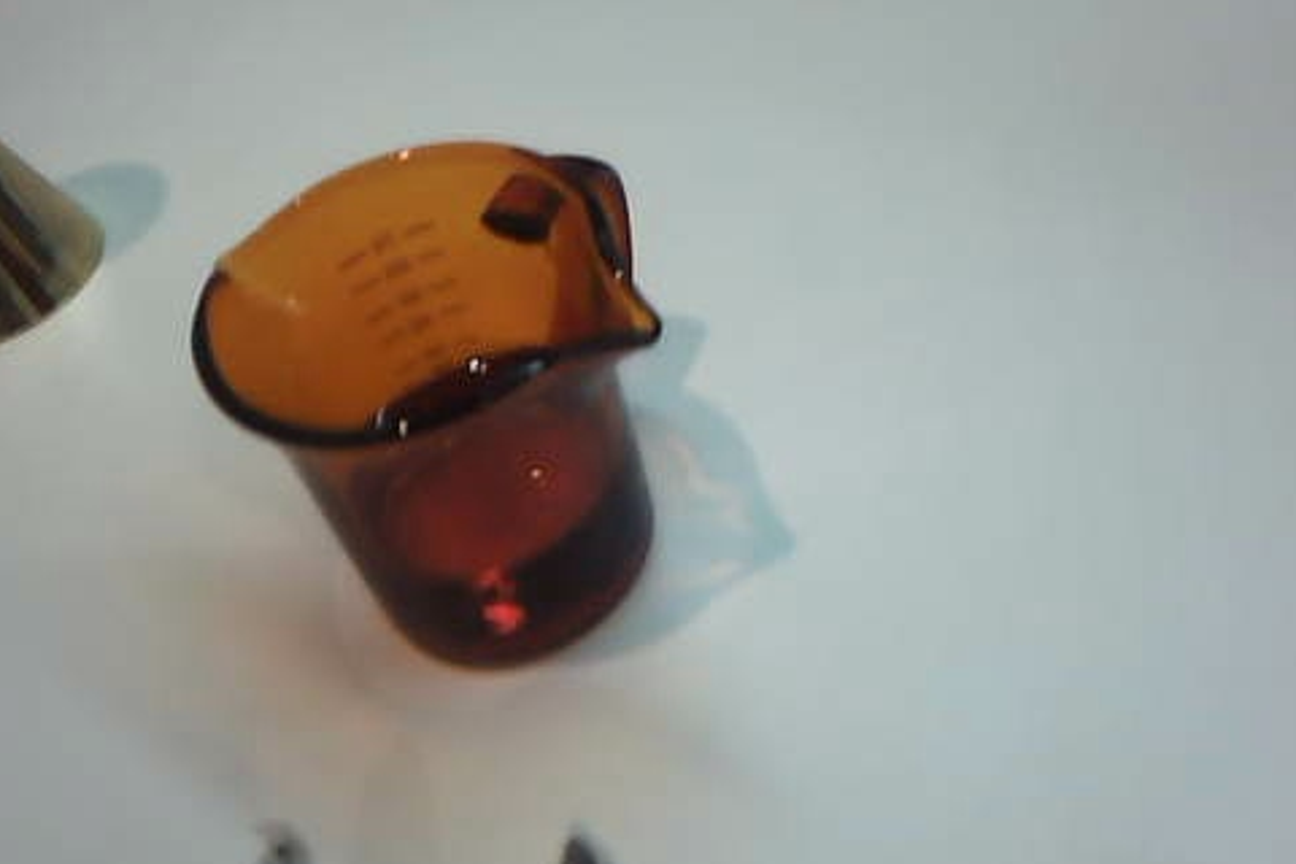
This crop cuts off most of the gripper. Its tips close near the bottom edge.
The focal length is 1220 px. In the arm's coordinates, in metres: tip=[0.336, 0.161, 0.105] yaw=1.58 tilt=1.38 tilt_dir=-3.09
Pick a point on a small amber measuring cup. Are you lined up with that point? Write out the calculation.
Small amber measuring cup: pixel (425, 325)
Where the gripper would land if lowered vertically: below the picture
Gap right in the picture ≈ -0.022 m
Gap up in the picture ≈ 0.110 m
Picture right, in the arm's axes = (cos(yaw), sin(yaw)) = (cos(1.58), sin(1.58)) = (-0.009, 1.000)
Picture up, in the arm's axes = (-sin(yaw), cos(yaw)) = (-1.000, -0.009)
Move = gap right × picture right + gap up × picture up = -0.022 × (-0.009, 1.000) + 0.110 × (-1.000, -0.009) = (-0.110, -0.023) m
Target = tip + move = (0.336, 0.161) + (-0.110, -0.023) = (0.226, 0.138) m
Distance to move = √((-0.110)² + (-0.023)²) = 0.112 m
Lined up (within 0.02 m)? 0.112 ≥ 0.02, so no
